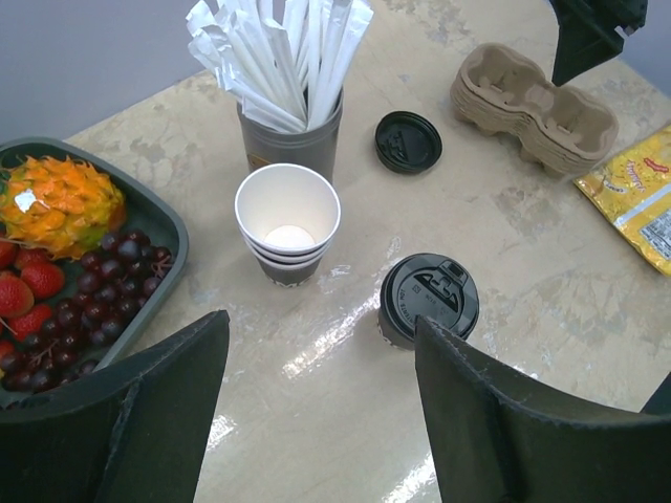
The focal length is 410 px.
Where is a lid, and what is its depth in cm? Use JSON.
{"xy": [409, 146], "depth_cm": 55.5}
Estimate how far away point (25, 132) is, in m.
0.478
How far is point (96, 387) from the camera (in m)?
0.081
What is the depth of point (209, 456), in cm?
40.3
